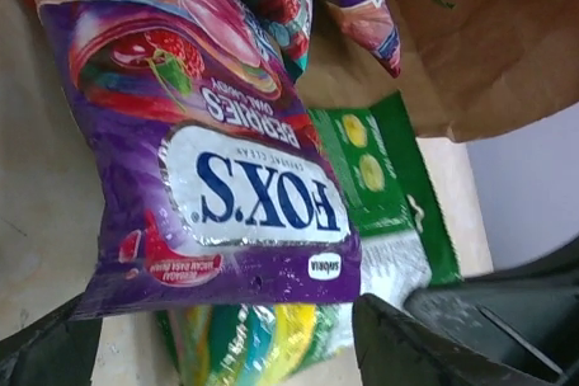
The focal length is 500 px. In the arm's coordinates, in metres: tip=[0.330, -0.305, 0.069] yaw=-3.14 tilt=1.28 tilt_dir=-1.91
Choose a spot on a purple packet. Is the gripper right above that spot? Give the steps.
Purple packet: pixel (231, 178)
Going straight down, the gripper lands at: (226, 305)
Offset right in the image ≈ -0.014 m
Offset up in the image ≈ 0.033 m
Image right, in the arm's axes = (cos(yaw), sin(yaw)) = (cos(-3.14), sin(-3.14)) = (-1.000, -0.002)
Image up, in the arm's axes = (-sin(yaw), cos(yaw)) = (0.002, -1.000)
Move = offset right × image right + offset up × image up = -0.014 × (-1.000, -0.002) + 0.033 × (0.002, -1.000) = (0.014, -0.033) m
Target = tip + move = (0.330, -0.305) + (0.014, -0.033) = (0.344, -0.338) m
Length of the move = √(0.014² + (-0.033)²) = 0.036 m
Lined up (within 0.02 m)? 0.036 ≥ 0.02, so no
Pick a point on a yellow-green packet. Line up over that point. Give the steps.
Yellow-green packet: pixel (236, 381)
Going straight down, the gripper lands at: (226, 305)
Offset right in the image ≈ 0.037 m
Offset up in the image ≈ -0.022 m
Image right, in the arm's axes = (cos(yaw), sin(yaw)) = (cos(-3.14), sin(-3.14)) = (-1.000, -0.002)
Image up, in the arm's axes = (-sin(yaw), cos(yaw)) = (0.002, -1.000)
Move = offset right × image right + offset up × image up = 0.037 × (-1.000, -0.002) + (-0.022) × (0.002, -1.000) = (-0.037, 0.022) m
Target = tip + move = (0.330, -0.305) + (-0.037, 0.022) = (0.293, -0.283) m
Length of the move = √((-0.037)² + 0.022²) = 0.043 m
Lined up to begin with (within 0.02 m)? 0.043 ≥ 0.02, so no
